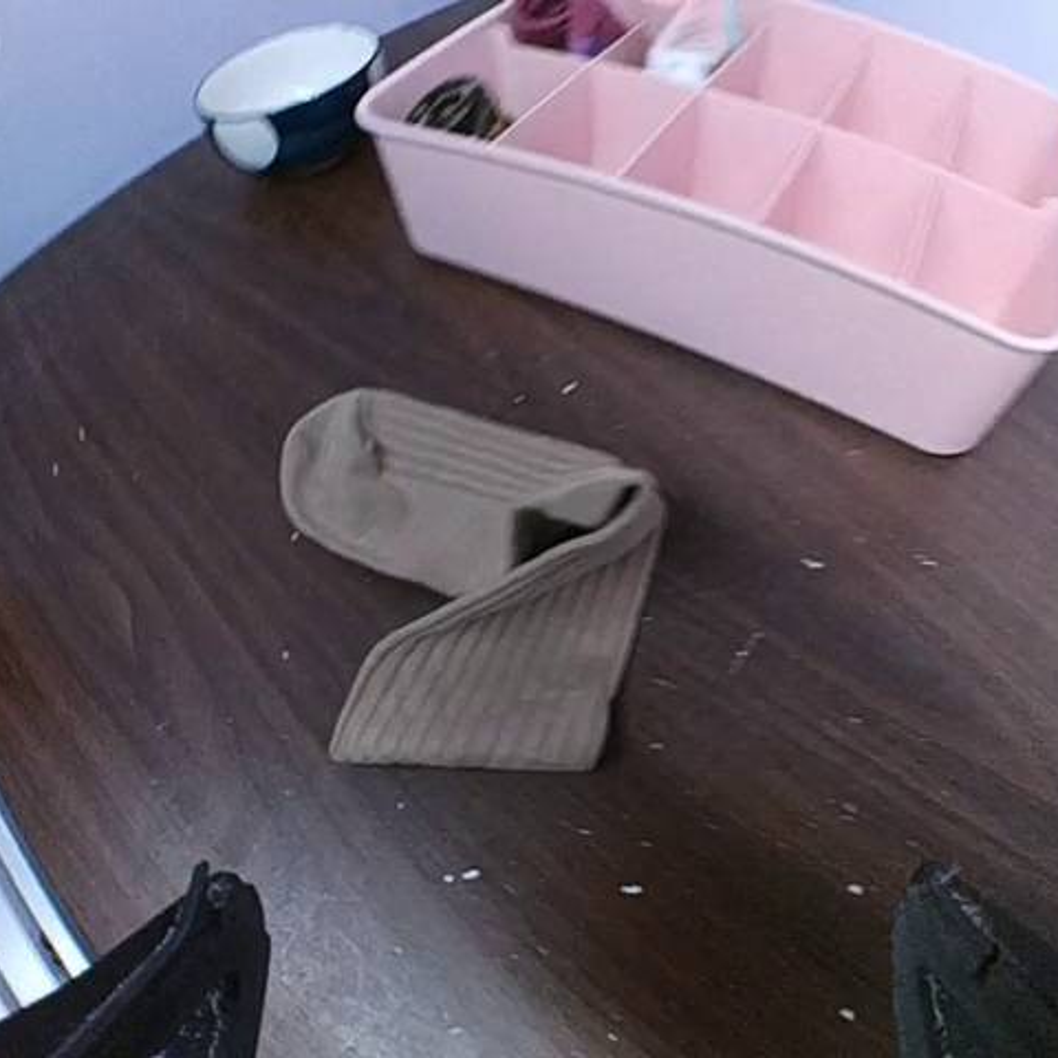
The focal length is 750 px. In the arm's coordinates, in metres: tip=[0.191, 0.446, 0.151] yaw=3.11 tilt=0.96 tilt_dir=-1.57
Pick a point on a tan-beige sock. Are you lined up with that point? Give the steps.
Tan-beige sock: at (525, 527)
Spot straight below the gripper: (598, 930)
Offset right in the picture: about -0.017 m
Offset up in the picture: about 0.111 m
Picture right, in the arm's axes = (cos(yaw), sin(yaw)) = (cos(3.11), sin(3.11)) = (-1.000, 0.032)
Picture up, in the arm's axes = (-sin(yaw), cos(yaw)) = (-0.032, -1.000)
Move = offset right * picture right + offset up * picture up = -0.017 * (-1.000, 0.032) + 0.111 * (-0.032, -1.000) = (0.013, -0.112) m
Target = tip + move = (0.191, 0.446) + (0.013, -0.112) = (0.204, 0.334) m
Length of the move = sqrt(0.013^2 + (-0.112)^2) = 0.113 m
Lined up (within 0.02 m)? 0.113 >= 0.02, so no
